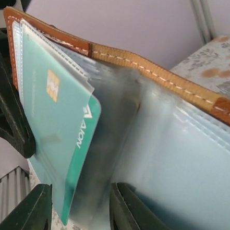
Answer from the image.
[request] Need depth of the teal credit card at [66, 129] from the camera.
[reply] 0.084 m.
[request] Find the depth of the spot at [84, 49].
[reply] 0.075 m.
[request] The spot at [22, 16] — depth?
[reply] 0.089 m.
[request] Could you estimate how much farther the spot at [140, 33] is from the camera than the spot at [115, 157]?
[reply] 0.580 m.
